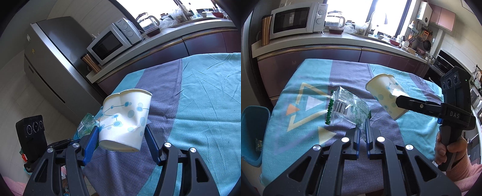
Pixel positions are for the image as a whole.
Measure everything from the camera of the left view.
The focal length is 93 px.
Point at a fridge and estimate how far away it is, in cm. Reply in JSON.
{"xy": [49, 63], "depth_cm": 58.5}
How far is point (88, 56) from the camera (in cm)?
65.6
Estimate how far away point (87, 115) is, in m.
0.19
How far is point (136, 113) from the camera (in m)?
0.11
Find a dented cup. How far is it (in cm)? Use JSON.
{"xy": [125, 120], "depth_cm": 10.7}
